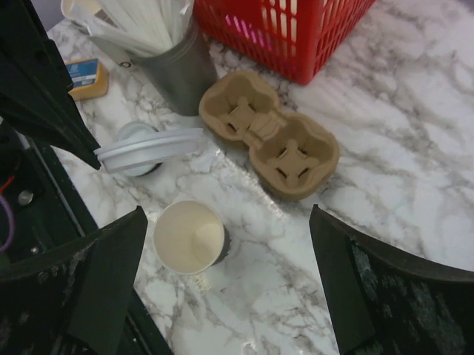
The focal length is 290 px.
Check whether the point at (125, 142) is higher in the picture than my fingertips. Yep.
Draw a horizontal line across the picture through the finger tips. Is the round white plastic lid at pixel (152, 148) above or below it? Above.
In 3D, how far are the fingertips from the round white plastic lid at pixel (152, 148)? ~9.2 cm.
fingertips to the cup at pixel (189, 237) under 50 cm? Yep.
